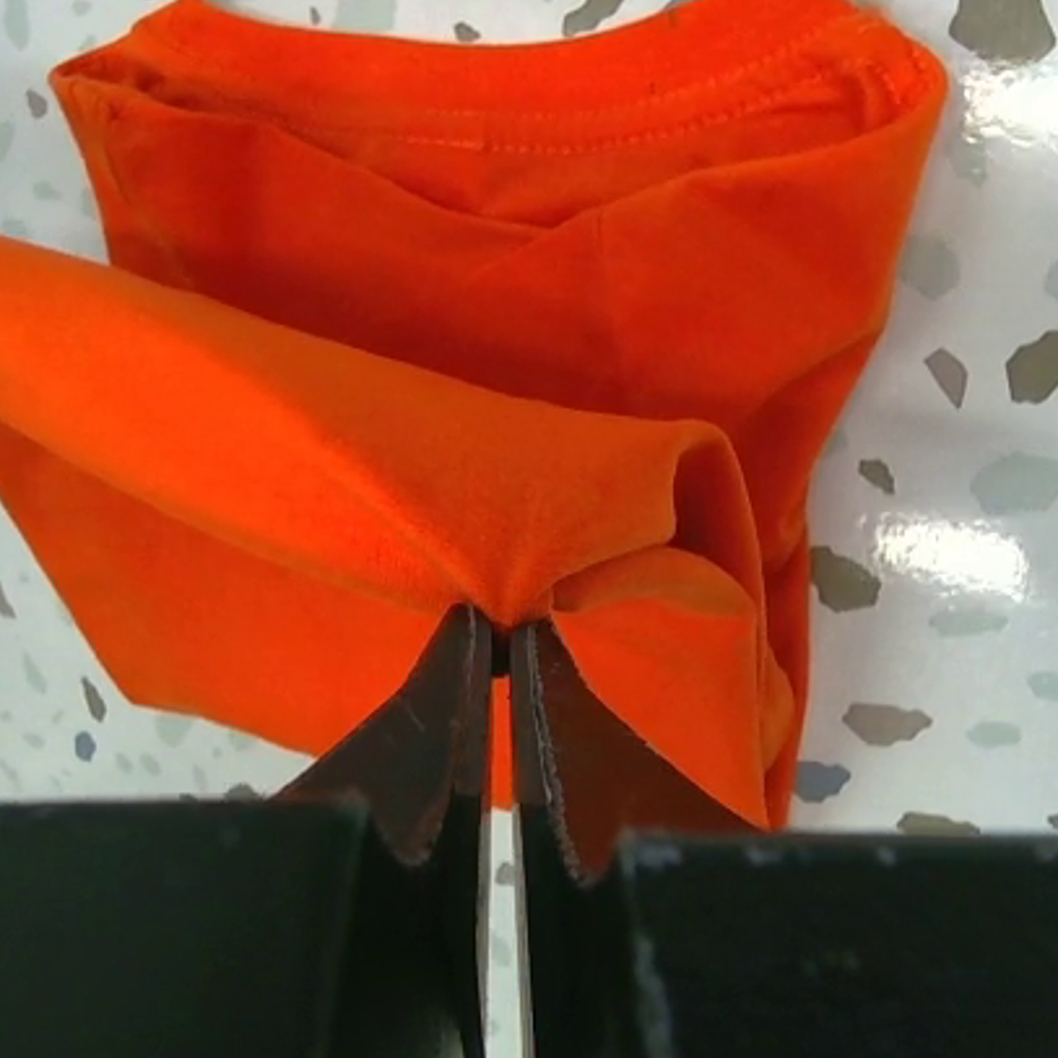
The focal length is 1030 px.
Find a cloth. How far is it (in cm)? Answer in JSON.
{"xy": [495, 328], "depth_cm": 27.0}
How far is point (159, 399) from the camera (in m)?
0.168
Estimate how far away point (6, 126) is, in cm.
35.8
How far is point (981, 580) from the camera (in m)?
0.238
